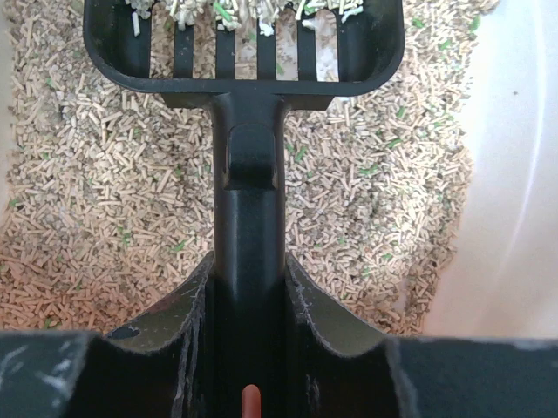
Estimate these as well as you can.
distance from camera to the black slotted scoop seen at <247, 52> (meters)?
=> 0.13
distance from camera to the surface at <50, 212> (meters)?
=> 0.18
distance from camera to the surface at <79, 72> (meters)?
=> 0.16
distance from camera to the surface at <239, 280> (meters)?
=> 0.11
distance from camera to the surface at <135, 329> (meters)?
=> 0.08
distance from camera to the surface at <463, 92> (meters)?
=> 0.22
